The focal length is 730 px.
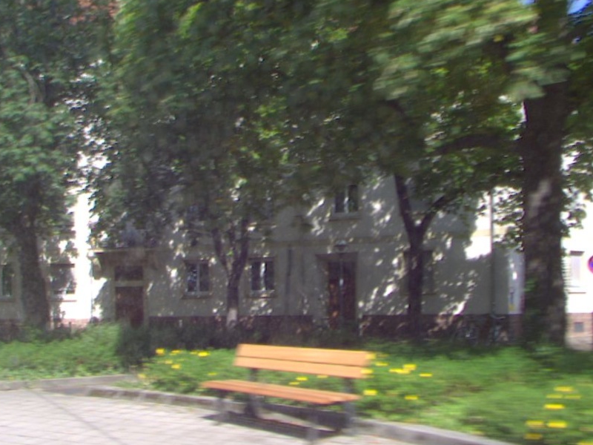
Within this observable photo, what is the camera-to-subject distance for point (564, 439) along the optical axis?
18.9ft

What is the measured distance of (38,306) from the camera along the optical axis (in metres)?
17.4

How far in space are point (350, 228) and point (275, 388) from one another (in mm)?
21888

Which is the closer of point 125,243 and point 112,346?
point 112,346

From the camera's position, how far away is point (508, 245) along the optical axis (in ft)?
90.2

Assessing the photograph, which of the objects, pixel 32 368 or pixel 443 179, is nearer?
pixel 32 368

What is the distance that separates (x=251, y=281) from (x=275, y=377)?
75.2 ft

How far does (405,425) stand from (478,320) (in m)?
21.4

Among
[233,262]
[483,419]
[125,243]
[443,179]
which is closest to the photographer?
[483,419]

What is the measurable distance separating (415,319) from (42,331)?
14256mm

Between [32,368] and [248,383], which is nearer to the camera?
[248,383]

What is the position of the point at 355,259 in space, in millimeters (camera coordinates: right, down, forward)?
(2393, 1491, 30457)

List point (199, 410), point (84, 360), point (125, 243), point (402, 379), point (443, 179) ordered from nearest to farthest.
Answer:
point (402, 379)
point (199, 410)
point (84, 360)
point (443, 179)
point (125, 243)

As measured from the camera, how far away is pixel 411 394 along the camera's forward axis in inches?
285

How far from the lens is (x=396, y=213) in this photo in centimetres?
2962

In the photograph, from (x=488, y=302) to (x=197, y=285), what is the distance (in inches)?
488

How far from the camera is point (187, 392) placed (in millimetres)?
9531

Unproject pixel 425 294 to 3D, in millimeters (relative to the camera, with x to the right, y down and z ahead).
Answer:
(4970, 2704, 28736)

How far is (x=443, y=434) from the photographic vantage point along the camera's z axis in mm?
6688

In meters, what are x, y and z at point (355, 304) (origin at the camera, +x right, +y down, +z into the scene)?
(2.42, 3.30, 30.57)

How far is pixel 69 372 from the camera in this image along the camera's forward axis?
1218 centimetres

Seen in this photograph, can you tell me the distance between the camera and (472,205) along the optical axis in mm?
24920

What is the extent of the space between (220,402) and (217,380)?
1.28 metres
